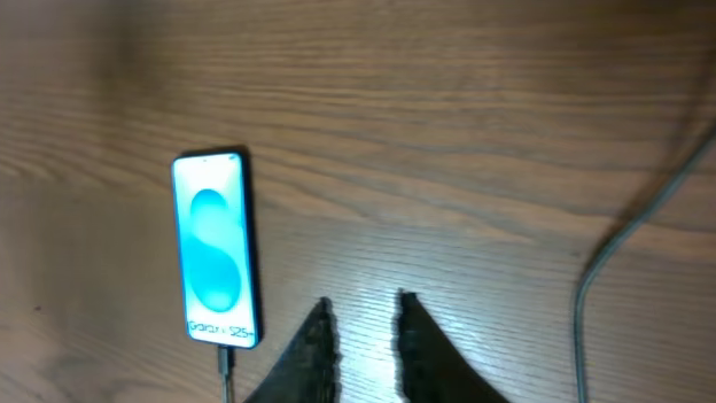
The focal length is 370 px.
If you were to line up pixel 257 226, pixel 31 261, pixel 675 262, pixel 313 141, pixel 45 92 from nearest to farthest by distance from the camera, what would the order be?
pixel 675 262 < pixel 313 141 < pixel 257 226 < pixel 45 92 < pixel 31 261

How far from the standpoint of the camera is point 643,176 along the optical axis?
0.670ft

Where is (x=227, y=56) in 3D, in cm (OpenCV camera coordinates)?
(-10.3, -11.4, 29.0)

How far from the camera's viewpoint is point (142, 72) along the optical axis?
12.67 inches

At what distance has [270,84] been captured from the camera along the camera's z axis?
0.914ft

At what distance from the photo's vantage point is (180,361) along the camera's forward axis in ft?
1.096

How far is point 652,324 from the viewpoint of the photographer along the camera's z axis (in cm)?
20.8

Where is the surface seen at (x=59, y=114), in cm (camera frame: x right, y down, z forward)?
(-30.0, -8.8, 36.5)

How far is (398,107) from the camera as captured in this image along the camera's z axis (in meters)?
0.247

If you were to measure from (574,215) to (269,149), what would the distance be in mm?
210

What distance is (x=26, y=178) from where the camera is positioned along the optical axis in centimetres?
39.2

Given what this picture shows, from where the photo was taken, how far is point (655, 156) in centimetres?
20.2

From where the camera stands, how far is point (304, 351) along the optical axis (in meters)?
0.071

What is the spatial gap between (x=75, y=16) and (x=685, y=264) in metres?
0.513

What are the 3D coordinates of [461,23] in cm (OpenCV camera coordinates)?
(6.4, -11.0, 22.9)

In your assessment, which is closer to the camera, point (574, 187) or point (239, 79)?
point (574, 187)

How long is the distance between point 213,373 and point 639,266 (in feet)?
1.065

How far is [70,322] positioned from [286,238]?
0.941ft

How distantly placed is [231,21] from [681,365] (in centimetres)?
36.9

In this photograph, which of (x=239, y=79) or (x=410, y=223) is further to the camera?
(x=239, y=79)

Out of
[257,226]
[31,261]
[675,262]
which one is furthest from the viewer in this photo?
[31,261]

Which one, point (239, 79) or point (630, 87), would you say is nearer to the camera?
point (630, 87)

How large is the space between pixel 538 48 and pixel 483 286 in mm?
147
